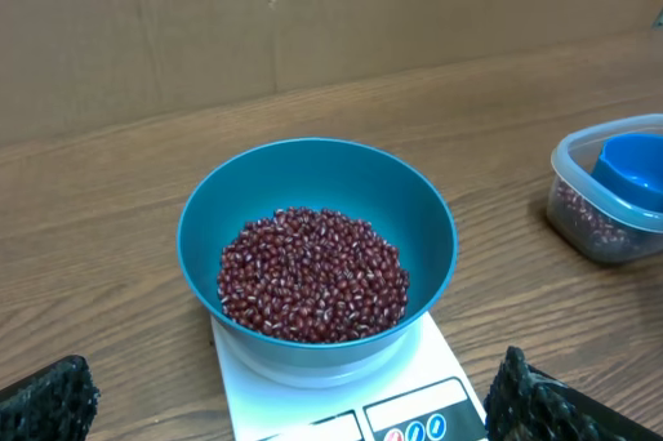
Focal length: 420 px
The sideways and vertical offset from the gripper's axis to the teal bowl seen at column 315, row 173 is 1.2 centimetres to the right and 2.8 centimetres down.
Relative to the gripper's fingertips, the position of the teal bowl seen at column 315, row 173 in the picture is higher.
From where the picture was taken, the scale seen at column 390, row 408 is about 26.1 centimetres away.
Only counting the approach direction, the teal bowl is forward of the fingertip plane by 23.9 centimetres.
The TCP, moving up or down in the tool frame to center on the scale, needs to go 14.1 centimetres down.
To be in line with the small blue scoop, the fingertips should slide 31.3 centimetres to the right.
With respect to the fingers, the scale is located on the right.
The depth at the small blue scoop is 36.8 centimetres.
